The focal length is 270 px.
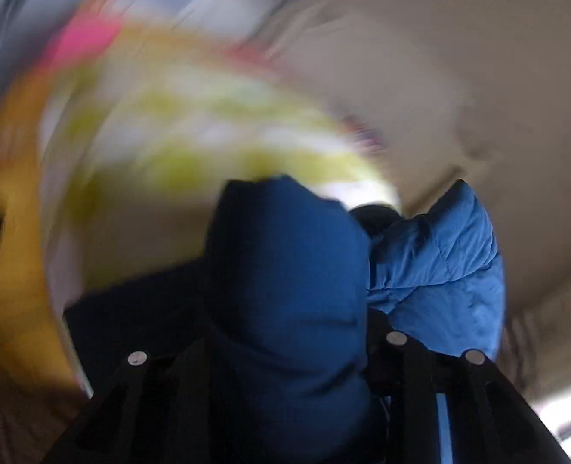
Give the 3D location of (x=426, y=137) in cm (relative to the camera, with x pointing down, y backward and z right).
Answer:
(-46.6, -112.3, 68.9)

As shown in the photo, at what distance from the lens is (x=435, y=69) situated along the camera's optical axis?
3.334 feet

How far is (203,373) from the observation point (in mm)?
67

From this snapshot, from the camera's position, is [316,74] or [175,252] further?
[316,74]

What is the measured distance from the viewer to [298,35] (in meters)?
1.420

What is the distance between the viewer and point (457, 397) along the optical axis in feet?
0.190

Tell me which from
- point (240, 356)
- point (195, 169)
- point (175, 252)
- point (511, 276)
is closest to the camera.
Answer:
point (240, 356)

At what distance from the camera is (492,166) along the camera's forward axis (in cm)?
95.6

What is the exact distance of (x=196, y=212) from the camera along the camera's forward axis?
0.868 ft

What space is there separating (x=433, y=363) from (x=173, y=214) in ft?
0.814

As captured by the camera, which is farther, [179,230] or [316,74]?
[316,74]

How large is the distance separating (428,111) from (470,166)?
0.344 metres

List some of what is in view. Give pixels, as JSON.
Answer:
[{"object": "blue padded coat", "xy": [290, 285]}]

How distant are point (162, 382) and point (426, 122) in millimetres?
1400

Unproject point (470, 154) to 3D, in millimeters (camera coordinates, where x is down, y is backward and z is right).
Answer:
(-373, -1008, 877)

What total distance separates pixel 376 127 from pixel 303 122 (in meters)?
0.877

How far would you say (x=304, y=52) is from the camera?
4.675 feet

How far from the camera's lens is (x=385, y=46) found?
44.90 inches
